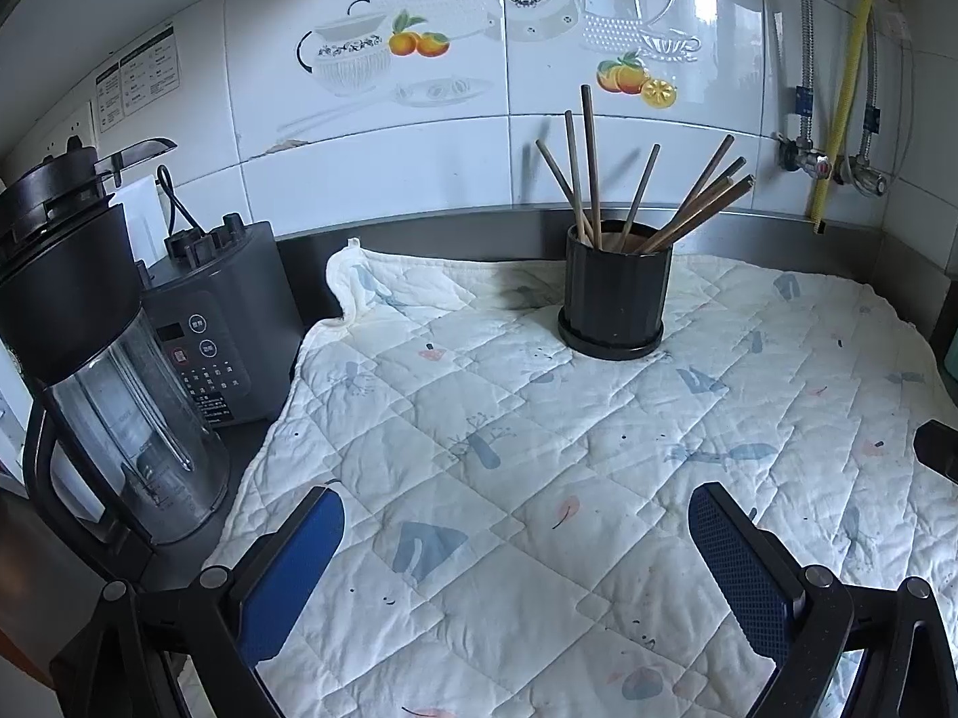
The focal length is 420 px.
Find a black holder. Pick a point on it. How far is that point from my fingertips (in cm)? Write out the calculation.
Where the fingertips would meet: at (513, 474), depth: about 13.1 cm
Black holder: at (613, 309), depth: about 38.2 cm
Forward = object depth - fingertip depth = 38.2 - 13.1 = 25.1 cm
Right of the fingertips: about 9.3 cm
Down from the fingertips: about -8.8 cm
Total distance = sqrt(forward^2 + right^2 + down^2) = sqrt(25.1^2 + 9.3^2 + (-8.8)^2) = 28.2 cm
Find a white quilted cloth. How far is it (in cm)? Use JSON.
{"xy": [519, 605], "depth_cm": 21.4}
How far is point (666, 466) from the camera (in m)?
0.29
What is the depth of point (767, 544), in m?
0.07
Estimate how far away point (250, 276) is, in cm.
31.7
